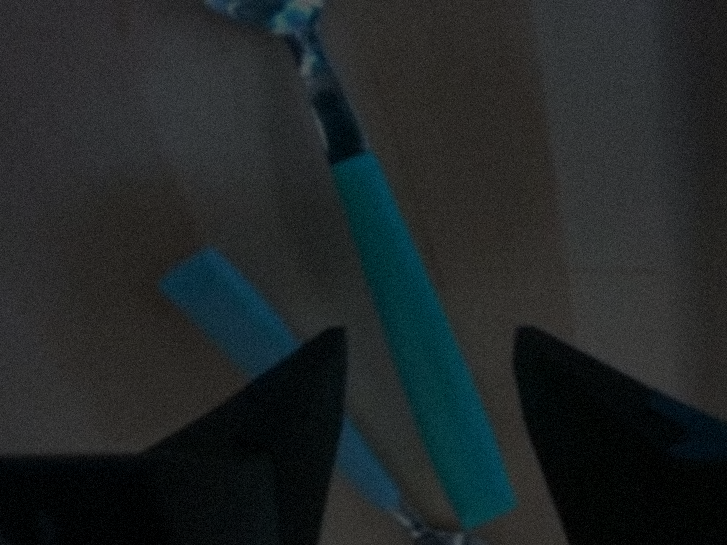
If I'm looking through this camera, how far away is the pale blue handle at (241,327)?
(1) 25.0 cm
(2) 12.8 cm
2
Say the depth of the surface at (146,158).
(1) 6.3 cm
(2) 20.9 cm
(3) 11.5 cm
3
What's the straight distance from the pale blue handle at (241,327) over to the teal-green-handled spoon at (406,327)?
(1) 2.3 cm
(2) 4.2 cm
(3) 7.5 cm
2
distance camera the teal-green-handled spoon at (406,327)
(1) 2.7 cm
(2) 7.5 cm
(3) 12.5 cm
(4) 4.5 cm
3
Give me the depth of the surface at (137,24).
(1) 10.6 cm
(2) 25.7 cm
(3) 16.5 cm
1
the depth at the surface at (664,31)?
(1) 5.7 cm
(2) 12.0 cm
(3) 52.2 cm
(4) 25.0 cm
2
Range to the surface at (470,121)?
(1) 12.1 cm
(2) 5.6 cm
1
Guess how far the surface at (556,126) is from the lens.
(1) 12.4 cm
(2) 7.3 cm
1
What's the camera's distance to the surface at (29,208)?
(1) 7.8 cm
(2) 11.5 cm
2
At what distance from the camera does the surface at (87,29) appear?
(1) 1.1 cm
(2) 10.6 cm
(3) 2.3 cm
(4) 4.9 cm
2
